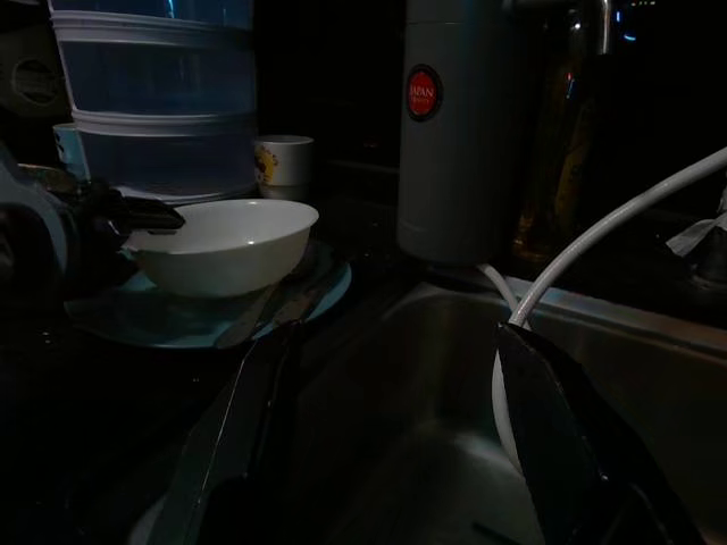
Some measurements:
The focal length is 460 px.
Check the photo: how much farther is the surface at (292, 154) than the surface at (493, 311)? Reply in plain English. Depth-wise, the surface at (292, 154) exceeds the surface at (493, 311) by 5.9 inches.
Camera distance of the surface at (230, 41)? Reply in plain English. The camera depth at the surface at (230, 41) is 21.8 inches.
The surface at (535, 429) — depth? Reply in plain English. As far as I can tell, the surface at (535, 429) is 3.4 inches from the camera.
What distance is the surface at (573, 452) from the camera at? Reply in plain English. The range from the camera to the surface at (573, 452) is 2.9 inches.
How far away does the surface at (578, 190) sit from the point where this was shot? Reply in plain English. The surface at (578, 190) lies at roughly 17.2 inches from the camera.
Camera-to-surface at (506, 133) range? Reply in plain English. The surface at (506, 133) is at a depth of 15.8 inches.
